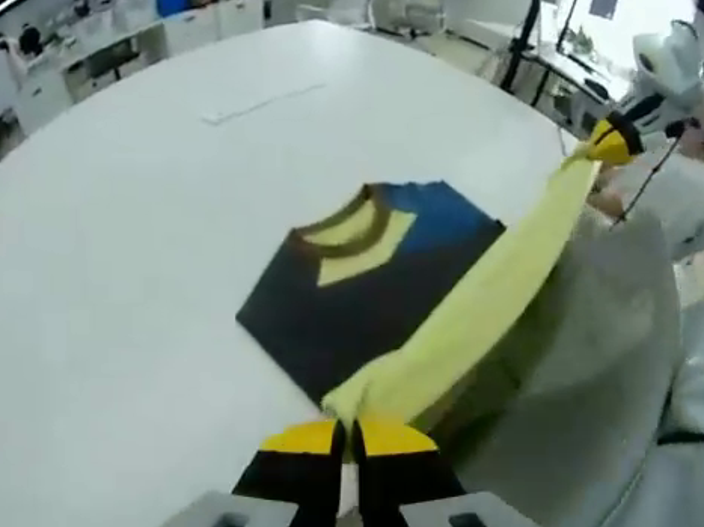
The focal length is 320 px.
Question: Which one's further back, the surface at (199,446) or the surface at (540,316)?
a) the surface at (199,446) b) the surface at (540,316)
Answer: b) the surface at (540,316)

Question: quick check: the surface at (362,264) or the surface at (459,65) closer to cam?
a) the surface at (459,65) b) the surface at (362,264)
Answer: b) the surface at (362,264)

Question: How far away from the viewer does the surface at (196,185) sit?
a) 24.6 cm b) 113.0 cm c) 67.9 cm d) 40.8 cm
Answer: d) 40.8 cm

Question: Where along the depth axis is the surface at (468,119), counting from the camera?
a) 250.0 cm b) 59.0 cm c) 121.4 cm d) 28.6 cm
Answer: b) 59.0 cm

Question: Depth reading at the surface at (270,48)?
a) 48.2 cm b) 78.4 cm c) 29.7 cm
Answer: b) 78.4 cm

Question: I'm wondering how far the surface at (540,316) is from the surface at (362,264).
a) 36.5 cm b) 23.0 cm
Answer: b) 23.0 cm

Question: How far from the surface at (199,446) is the surface at (459,65)?
a) 390.3 cm b) 1829.6 cm c) 845.0 cm
Answer: a) 390.3 cm

